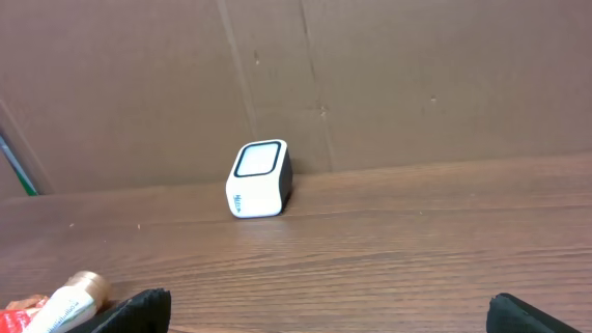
left/right distance from the fingertips to the white barcode scanner at <259, 185>
In centimeters, please. 11 cm left
Estimate how far from the lens the white barcode scanner at <259, 185> is. In centimeters, please. 52 cm
